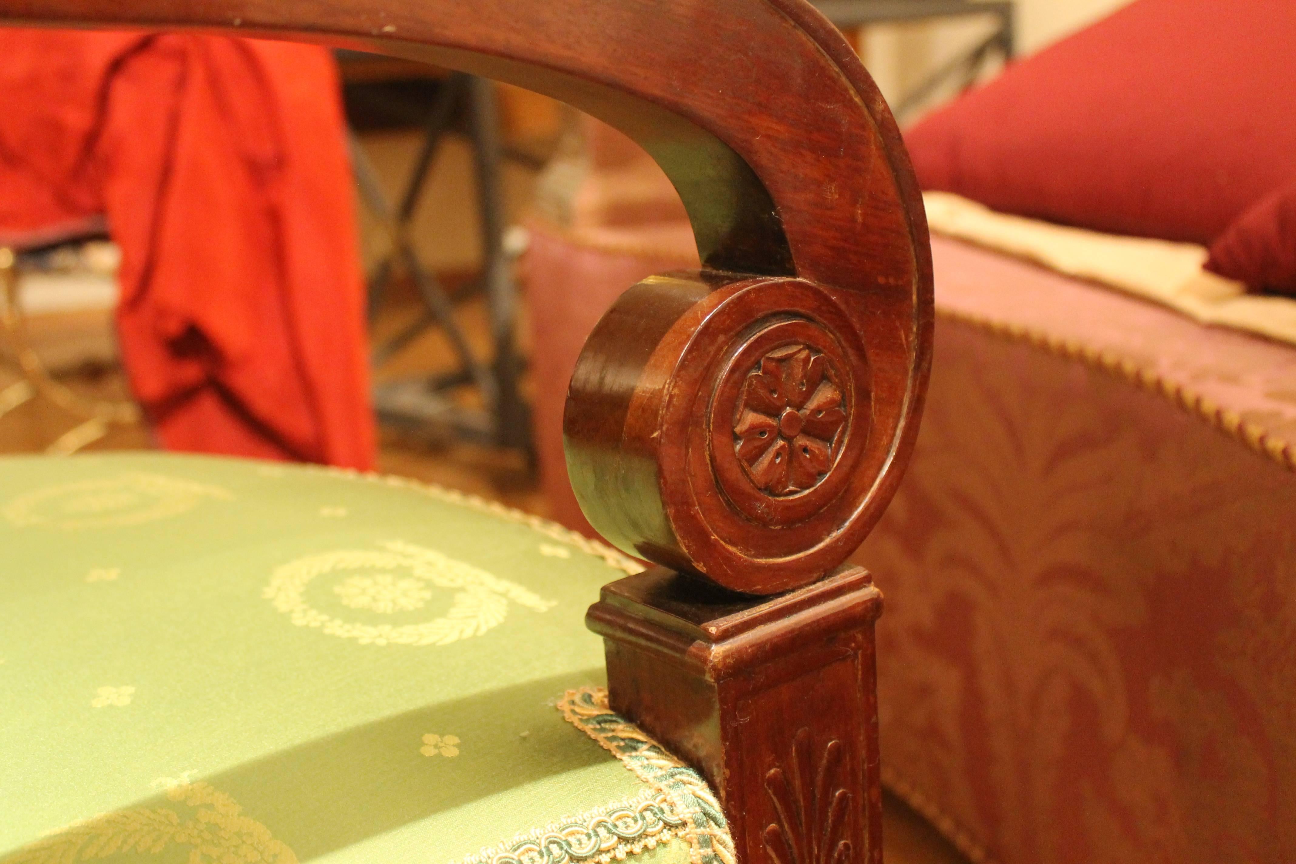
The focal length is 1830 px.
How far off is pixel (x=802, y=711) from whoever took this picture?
45.2 centimeters

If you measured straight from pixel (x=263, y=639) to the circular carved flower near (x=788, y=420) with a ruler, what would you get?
17.2 centimeters

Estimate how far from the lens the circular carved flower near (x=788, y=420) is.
42.9 centimeters

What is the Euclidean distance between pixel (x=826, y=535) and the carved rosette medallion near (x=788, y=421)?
3.5 centimeters

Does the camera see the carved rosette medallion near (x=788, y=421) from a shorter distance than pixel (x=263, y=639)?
yes

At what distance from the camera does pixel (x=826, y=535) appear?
44.7 centimeters

